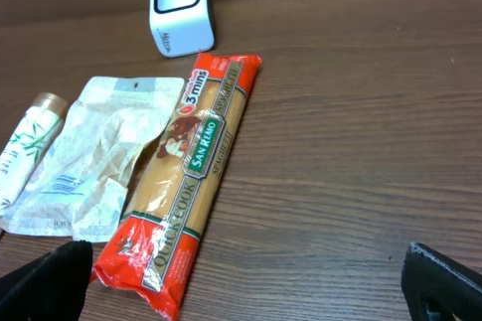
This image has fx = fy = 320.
The lateral correction needed for the long packet located at (146, 256) is to the left.
The remaining forward travel before the fingers are even with the long packet located at (146, 256) is 129 millimeters.
